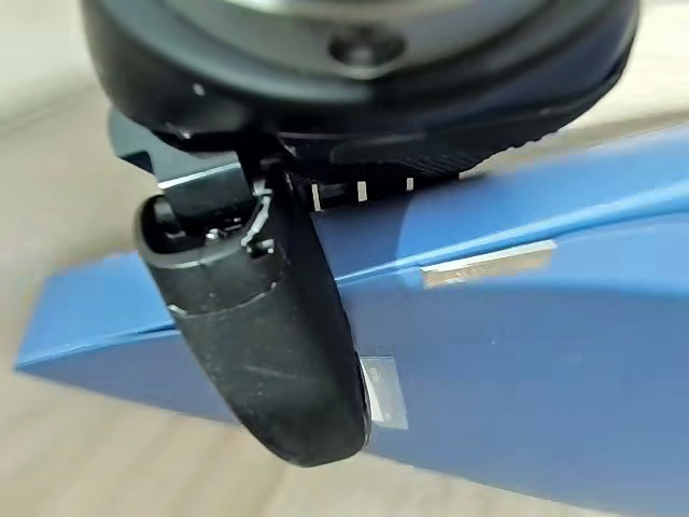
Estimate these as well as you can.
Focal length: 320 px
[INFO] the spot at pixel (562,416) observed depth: 14.9 centimetres
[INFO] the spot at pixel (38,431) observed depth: 14.3 centimetres
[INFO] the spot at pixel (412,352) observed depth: 12.6 centimetres
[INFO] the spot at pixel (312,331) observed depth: 7.7 centimetres
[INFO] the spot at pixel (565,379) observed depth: 13.0 centimetres
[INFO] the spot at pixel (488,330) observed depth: 11.5 centimetres
